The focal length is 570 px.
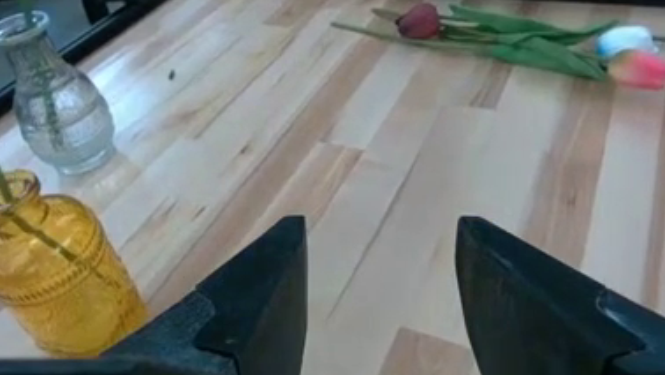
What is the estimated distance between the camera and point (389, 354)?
1.090 feet

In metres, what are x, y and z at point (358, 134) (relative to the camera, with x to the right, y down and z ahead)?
(0.022, -0.046, 0.487)

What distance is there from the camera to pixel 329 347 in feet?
1.118

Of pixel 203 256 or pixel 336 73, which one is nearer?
pixel 203 256

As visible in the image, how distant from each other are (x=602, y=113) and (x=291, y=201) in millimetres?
262

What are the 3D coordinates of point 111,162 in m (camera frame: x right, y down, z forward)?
(-0.199, -0.022, 0.511)

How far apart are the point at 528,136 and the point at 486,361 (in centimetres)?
38.8

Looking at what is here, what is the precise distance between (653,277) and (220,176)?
0.318 metres

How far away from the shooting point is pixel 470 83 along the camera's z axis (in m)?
0.518

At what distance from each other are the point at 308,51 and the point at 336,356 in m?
0.367

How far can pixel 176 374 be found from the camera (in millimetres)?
44

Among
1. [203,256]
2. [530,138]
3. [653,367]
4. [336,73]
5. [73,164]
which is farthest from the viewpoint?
[336,73]

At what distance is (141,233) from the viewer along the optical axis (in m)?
0.436

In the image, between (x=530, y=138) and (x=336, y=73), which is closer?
(x=530, y=138)

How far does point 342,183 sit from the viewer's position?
1.456 ft

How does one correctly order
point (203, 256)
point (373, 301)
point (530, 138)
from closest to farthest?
point (373, 301), point (203, 256), point (530, 138)

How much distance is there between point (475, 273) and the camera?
3.75 inches

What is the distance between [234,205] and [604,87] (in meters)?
0.328

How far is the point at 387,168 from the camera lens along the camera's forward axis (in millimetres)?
450

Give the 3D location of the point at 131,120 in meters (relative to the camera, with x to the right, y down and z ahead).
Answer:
(-0.199, -0.066, 0.557)

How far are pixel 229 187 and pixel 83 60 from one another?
0.341m

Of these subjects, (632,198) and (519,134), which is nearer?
(632,198)

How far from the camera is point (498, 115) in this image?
0.479 metres
